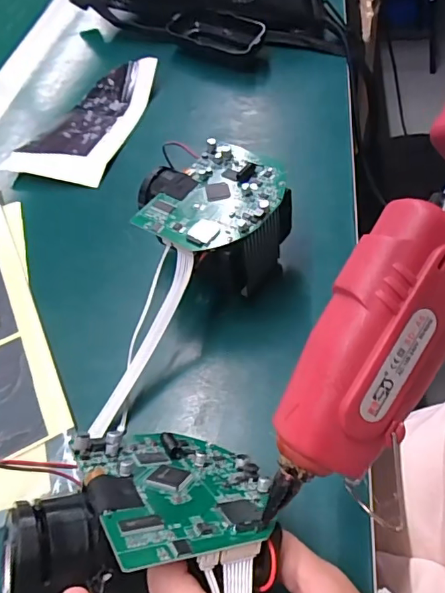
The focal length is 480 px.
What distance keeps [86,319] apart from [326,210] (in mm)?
198

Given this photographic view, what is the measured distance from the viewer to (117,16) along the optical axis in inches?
22.60

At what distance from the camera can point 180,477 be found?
197 millimetres

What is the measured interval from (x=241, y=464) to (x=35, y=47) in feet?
1.967

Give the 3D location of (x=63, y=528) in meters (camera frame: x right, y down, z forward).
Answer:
(-0.057, 0.084, 0.177)

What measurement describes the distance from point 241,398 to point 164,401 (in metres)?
0.047

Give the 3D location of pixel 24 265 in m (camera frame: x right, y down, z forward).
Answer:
(-0.147, -0.023, 0.372)

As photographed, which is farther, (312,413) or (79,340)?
(79,340)

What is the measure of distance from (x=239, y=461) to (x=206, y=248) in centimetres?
12.0

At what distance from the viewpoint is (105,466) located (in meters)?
0.200

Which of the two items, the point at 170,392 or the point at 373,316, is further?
the point at 170,392

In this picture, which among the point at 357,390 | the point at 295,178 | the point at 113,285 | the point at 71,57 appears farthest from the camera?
the point at 71,57

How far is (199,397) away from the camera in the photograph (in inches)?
11.40

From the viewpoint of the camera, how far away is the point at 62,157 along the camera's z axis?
1.431 ft

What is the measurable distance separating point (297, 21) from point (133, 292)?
394 mm

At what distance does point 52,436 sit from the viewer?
28.2 centimetres

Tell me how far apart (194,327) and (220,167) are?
11.0cm

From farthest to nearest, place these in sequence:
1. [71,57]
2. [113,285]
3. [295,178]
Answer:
[71,57] > [295,178] > [113,285]

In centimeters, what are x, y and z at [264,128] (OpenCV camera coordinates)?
(4.0, -15.8, 44.8)

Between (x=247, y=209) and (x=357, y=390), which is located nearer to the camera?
(x=357, y=390)

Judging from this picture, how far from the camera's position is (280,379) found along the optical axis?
0.958 ft

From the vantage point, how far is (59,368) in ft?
1.035

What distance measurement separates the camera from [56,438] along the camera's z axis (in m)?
0.281
